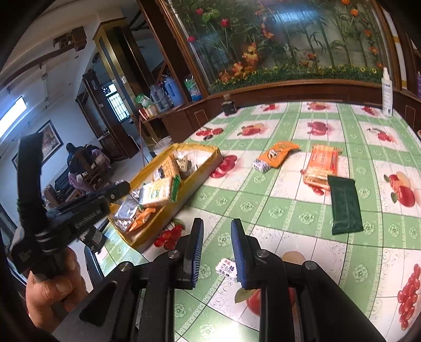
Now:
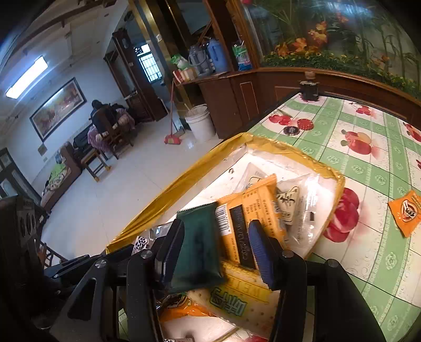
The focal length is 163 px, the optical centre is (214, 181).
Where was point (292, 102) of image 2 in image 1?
[216, 120]
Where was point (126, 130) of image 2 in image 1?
[103, 170]
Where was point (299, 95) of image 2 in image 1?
[223, 113]
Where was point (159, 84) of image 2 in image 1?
[128, 122]
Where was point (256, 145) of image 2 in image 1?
[180, 148]
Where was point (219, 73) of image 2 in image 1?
[176, 107]
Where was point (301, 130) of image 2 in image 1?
[214, 135]
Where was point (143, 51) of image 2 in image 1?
[111, 91]
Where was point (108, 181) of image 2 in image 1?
hidden
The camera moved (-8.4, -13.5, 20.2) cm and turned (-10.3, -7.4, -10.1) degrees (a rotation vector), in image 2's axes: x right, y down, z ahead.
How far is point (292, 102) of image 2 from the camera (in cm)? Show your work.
Match in image 1: (216, 120)
Lens distortion: too large to triangulate
Estimated depth ≈ 40.5 cm
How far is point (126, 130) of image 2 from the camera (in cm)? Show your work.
Match in image 1: (103, 170)
Lens distortion: too large to triangulate
Estimated depth ≈ 281.3 cm
